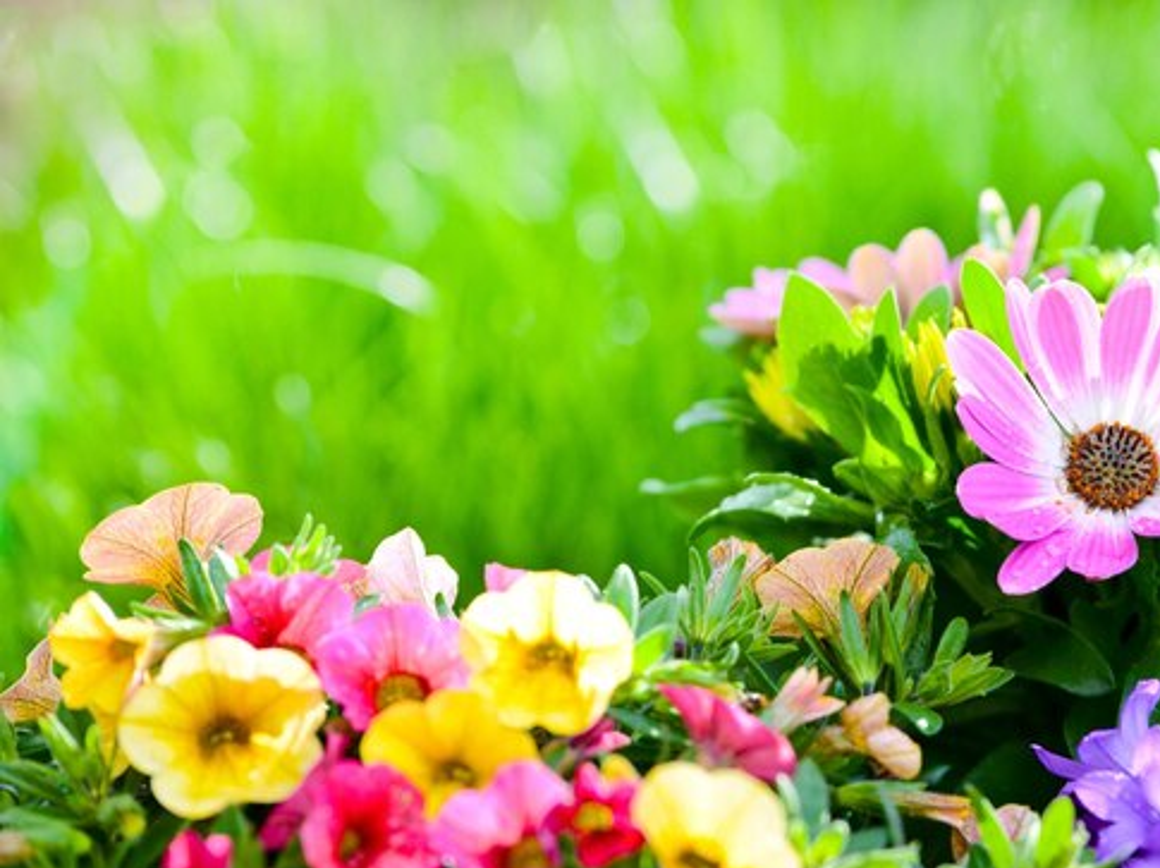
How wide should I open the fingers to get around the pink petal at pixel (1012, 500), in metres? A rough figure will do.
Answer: About 0.01 metres, judging by the image.
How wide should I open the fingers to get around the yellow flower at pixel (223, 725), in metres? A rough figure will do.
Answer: About 0.03 metres, judging by the image.
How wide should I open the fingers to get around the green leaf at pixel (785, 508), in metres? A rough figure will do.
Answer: About 0.01 metres, judging by the image.
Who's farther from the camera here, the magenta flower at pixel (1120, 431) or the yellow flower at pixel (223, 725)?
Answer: the magenta flower
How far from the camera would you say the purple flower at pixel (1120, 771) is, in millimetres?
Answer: 433 millimetres, roughly.
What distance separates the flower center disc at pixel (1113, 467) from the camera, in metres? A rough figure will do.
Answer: About 0.45 metres.
